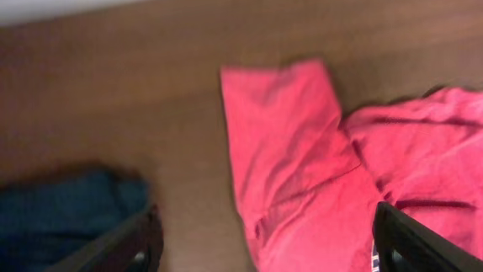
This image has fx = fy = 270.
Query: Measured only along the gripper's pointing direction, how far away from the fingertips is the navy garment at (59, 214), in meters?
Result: Looking down the gripper's axis, the fingertips are behind the navy garment at (59, 214) by 0.154 m.
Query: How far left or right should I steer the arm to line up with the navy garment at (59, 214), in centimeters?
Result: The side offset from the fingertips to the navy garment at (59, 214) works out to 23.6 cm to the left.
